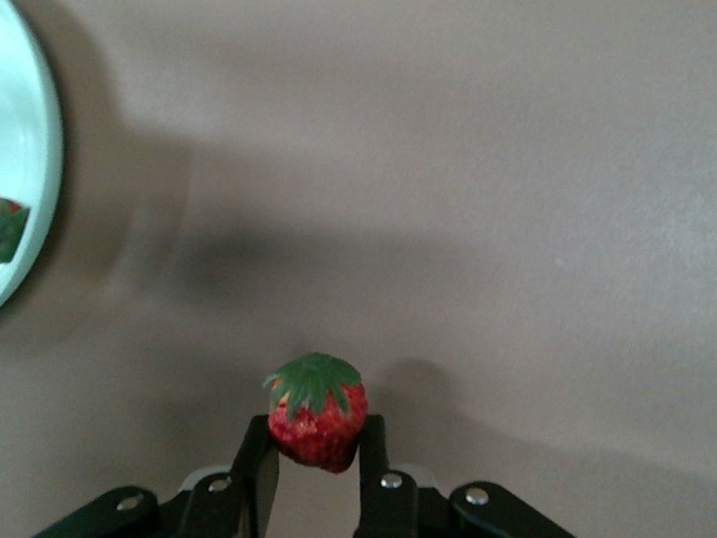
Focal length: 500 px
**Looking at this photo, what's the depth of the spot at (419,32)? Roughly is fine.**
approx. 19 cm

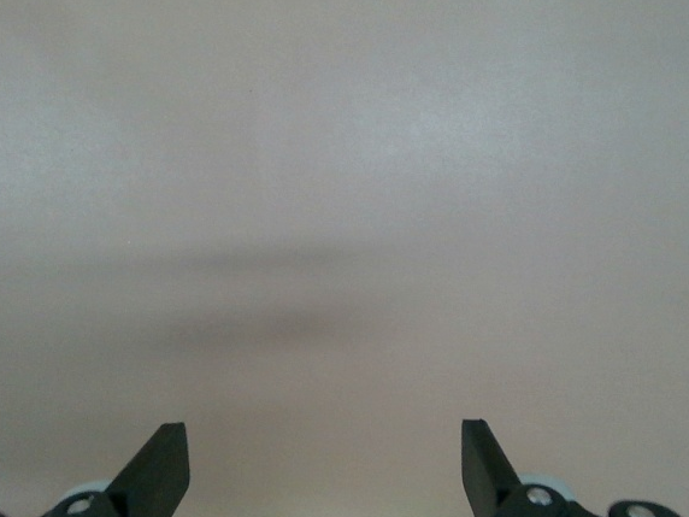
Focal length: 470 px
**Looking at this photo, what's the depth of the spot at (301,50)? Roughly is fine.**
approx. 58 cm

